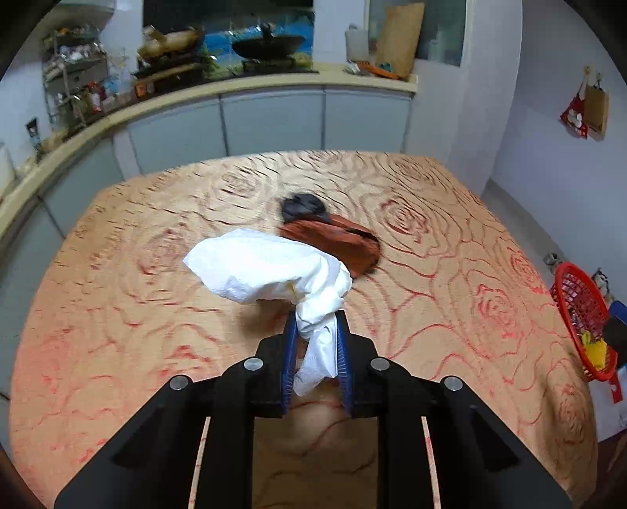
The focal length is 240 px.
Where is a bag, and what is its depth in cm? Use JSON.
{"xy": [351, 242], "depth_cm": 16.7}
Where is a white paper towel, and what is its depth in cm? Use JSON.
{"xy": [242, 266], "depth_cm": 9.8}
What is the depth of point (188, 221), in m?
0.242
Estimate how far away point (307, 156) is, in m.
0.350
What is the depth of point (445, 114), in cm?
64.9
